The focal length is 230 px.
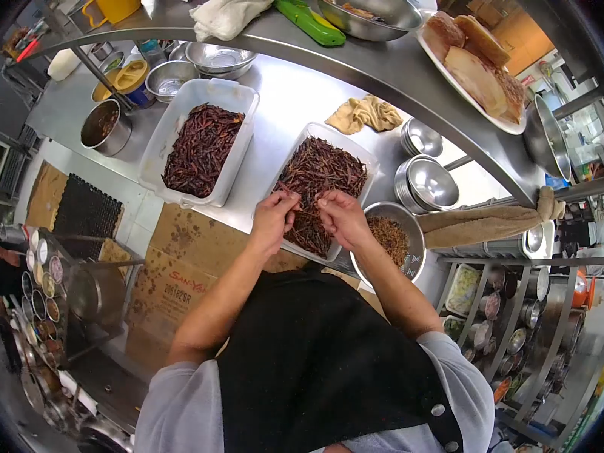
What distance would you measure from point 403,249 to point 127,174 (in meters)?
1.085

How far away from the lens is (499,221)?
35.4 cm

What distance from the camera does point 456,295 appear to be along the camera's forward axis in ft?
4.381

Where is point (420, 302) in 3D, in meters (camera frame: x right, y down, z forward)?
(0.242, 0.155, 0.410)

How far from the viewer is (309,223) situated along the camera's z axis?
661 millimetres

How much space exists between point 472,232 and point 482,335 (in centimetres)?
113.9

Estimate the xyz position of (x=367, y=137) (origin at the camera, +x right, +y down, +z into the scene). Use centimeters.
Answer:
(22.8, -30.7, 73.8)

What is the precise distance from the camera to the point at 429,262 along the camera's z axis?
1712 mm

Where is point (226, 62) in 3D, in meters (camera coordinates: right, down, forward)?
(-0.264, -0.577, 0.635)

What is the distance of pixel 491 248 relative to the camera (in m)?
1.036

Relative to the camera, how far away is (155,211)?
1496 mm

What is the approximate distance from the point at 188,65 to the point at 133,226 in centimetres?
143.1

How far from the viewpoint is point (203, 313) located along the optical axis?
1.211 feet

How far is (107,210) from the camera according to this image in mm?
1484

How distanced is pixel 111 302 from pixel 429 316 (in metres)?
2.047

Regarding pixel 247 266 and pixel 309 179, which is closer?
pixel 247 266

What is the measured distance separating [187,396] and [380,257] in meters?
0.414

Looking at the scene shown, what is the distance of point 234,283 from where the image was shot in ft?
1.336

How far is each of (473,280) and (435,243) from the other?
1146 millimetres
